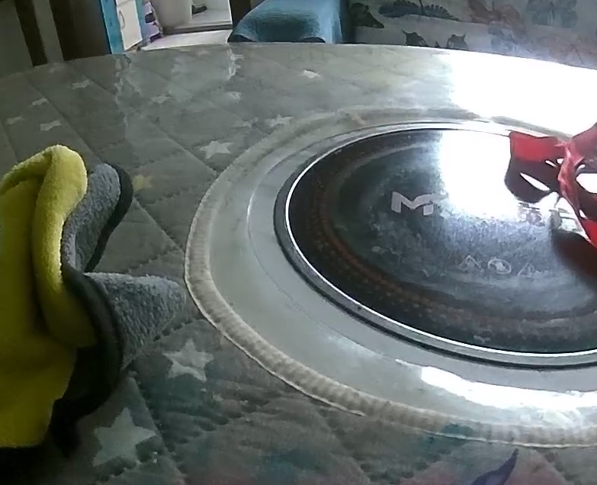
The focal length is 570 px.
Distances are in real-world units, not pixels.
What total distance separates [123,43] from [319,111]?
3.13m

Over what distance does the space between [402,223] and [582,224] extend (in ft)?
0.33

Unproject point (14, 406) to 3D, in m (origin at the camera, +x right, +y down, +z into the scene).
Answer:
(-0.097, 0.053, 0.170)

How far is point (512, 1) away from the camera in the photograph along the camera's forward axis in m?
1.59

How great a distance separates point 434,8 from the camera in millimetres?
1630

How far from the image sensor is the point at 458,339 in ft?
0.73

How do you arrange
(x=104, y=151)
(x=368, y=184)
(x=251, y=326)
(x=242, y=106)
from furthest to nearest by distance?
(x=242, y=106) > (x=104, y=151) > (x=368, y=184) > (x=251, y=326)

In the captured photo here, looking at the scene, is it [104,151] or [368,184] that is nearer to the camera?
[368,184]

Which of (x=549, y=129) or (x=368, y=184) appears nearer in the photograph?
(x=368, y=184)

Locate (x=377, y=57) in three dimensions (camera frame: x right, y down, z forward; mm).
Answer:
(81, -188, 550)

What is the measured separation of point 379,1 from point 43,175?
166.5cm

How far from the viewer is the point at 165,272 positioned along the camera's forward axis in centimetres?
26.4

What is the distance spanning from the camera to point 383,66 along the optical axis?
0.52 meters

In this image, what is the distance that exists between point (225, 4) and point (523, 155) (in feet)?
13.46

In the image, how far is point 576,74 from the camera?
0.53 metres

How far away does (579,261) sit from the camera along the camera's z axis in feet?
0.88

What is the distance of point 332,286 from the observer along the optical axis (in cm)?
25.5

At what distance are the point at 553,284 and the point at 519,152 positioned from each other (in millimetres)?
123

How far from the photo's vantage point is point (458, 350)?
0.713 ft

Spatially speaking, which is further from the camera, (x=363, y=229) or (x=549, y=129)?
(x=549, y=129)

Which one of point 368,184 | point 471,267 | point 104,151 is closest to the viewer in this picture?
point 471,267

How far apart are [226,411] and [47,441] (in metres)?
0.07

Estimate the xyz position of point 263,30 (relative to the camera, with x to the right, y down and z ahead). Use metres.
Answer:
(-0.072, -0.504, 1.276)
